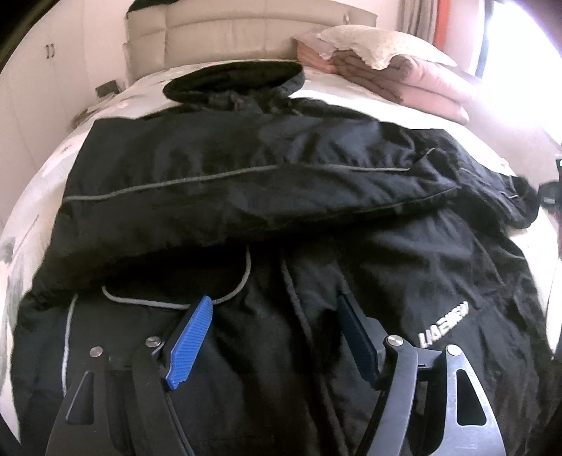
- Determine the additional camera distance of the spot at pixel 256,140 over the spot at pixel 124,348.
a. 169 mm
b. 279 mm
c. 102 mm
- c
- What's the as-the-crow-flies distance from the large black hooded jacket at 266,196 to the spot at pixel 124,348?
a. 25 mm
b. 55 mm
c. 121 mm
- c
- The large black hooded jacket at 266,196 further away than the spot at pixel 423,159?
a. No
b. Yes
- a
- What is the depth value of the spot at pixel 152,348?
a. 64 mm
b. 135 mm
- a
